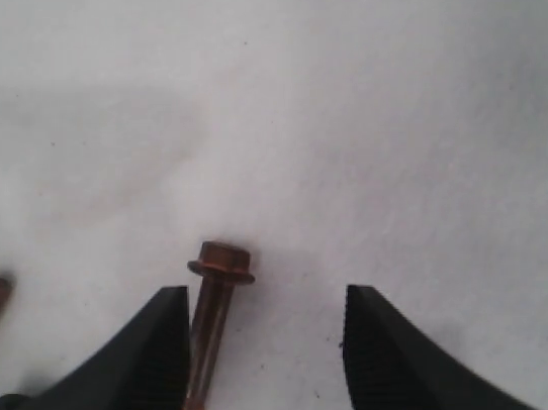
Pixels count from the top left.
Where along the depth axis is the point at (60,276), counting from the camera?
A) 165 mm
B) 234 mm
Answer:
A) 165 mm
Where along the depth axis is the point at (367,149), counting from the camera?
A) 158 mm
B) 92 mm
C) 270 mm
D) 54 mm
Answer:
A) 158 mm
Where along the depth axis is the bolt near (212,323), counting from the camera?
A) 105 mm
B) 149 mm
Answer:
B) 149 mm
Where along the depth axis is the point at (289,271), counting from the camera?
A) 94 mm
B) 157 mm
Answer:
B) 157 mm
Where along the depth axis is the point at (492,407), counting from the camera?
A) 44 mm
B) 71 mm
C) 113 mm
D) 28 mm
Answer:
B) 71 mm
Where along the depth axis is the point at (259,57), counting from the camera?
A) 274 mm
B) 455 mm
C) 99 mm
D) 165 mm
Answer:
D) 165 mm
